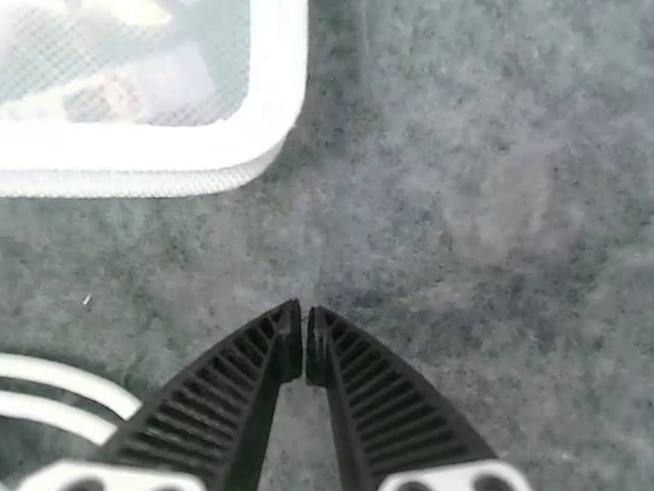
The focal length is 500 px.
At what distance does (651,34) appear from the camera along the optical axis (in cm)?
15.8

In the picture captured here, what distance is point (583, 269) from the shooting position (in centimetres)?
14.9

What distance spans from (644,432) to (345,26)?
5.88 inches

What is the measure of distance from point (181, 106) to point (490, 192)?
0.094 metres

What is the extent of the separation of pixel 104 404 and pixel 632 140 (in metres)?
0.173

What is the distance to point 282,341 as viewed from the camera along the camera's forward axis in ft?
0.386

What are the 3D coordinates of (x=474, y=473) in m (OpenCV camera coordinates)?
(0.022, 0.034, 0.076)

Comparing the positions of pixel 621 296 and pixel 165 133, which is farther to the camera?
pixel 621 296

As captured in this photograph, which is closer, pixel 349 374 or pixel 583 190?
pixel 349 374

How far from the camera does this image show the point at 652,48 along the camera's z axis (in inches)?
6.19

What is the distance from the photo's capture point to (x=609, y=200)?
151mm

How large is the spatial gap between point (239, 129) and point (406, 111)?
0.061m

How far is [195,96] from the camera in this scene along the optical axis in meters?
0.146

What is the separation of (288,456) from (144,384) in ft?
0.149

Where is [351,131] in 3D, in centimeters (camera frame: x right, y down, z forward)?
(0.7, -3.4, 14.9)

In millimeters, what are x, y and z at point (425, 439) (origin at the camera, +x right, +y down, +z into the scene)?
(17, 33, 87)

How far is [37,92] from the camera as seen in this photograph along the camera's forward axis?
144mm

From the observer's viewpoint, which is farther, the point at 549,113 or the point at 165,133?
the point at 549,113

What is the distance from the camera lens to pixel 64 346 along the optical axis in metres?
0.139

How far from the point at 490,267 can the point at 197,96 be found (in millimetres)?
100

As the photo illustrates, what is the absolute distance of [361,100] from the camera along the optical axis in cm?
15.0
